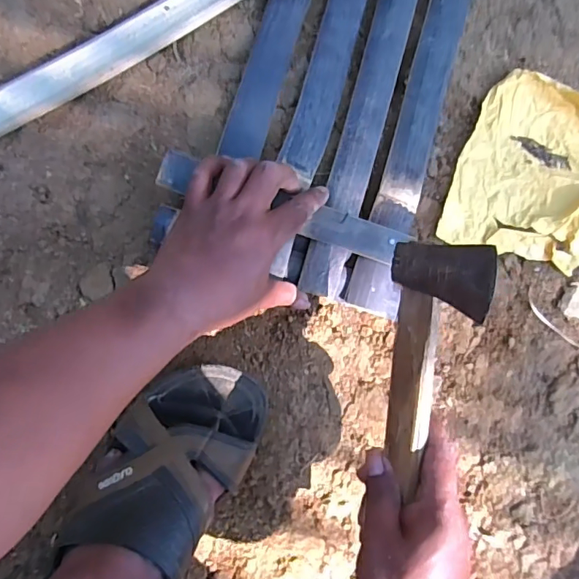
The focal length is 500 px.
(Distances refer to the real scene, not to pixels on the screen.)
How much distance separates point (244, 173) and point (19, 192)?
20.5cm

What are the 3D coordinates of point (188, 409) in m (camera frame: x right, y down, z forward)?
(-0.086, 0.101, 0.427)

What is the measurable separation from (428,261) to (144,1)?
13.35 inches

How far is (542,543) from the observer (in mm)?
466

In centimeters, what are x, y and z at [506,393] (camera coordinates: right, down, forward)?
(20.0, 9.5, 46.7)

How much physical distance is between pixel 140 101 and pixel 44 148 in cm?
9.3

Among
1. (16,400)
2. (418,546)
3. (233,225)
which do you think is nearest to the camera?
(16,400)

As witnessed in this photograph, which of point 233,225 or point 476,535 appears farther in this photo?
point 476,535

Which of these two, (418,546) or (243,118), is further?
(243,118)

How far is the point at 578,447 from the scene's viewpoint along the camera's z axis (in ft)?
1.535

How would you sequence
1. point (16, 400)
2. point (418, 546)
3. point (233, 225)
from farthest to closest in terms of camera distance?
1. point (233, 225)
2. point (418, 546)
3. point (16, 400)

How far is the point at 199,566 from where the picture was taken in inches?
17.50

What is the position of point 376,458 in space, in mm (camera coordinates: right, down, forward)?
(61, 119, 359)

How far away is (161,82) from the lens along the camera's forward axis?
437 millimetres

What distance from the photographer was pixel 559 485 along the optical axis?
0.466 metres

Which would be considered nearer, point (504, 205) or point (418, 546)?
point (418, 546)

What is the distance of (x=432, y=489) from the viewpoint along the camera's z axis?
0.329 m

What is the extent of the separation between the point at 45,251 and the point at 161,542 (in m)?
0.253

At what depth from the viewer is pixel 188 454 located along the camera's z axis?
396 millimetres

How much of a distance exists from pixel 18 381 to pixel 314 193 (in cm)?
25.6

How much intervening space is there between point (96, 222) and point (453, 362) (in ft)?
1.125

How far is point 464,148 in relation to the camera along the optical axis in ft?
1.511

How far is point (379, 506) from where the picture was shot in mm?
340
